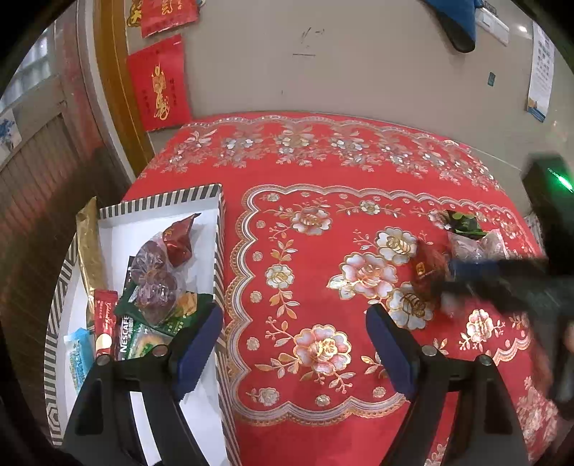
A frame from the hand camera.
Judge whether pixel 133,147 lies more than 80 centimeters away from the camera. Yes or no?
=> no
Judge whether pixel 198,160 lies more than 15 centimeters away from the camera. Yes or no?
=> yes
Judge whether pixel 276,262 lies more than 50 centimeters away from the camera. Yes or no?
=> no
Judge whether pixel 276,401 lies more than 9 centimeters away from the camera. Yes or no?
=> yes
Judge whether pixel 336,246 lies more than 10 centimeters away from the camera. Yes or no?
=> yes
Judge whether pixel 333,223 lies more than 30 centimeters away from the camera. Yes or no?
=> no
